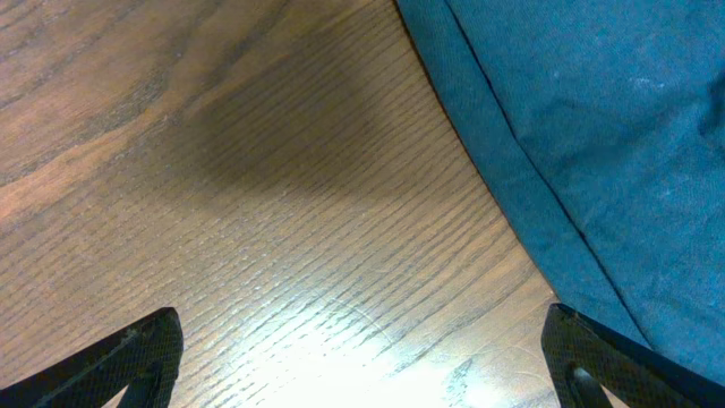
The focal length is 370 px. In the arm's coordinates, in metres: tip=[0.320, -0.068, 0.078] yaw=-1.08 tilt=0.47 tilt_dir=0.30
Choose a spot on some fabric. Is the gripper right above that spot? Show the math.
Fabric: pixel (580, 83)
Going straight down, the gripper lands at: (342, 278)
Error right in the picture ≈ 0.117 m
Error up in the picture ≈ 0.098 m
Picture right, in the arm's axes = (cos(yaw), sin(yaw)) = (cos(-1.08), sin(-1.08)) = (0.471, -0.882)
Picture up, in the arm's axes = (-sin(yaw), cos(yaw)) = (0.882, 0.471)
Move = error right × picture right + error up × picture up = 0.117 × (0.471, -0.882) + 0.098 × (0.882, 0.471) = (0.142, -0.057) m
New position = tip + move = (0.320, -0.068) + (0.142, -0.057) = (0.462, -0.125) m
Distance to move = √(0.142² + (-0.057)²) = 0.153 m
Lined up (within 0.02 m)? 0.153 ≥ 0.02, so no
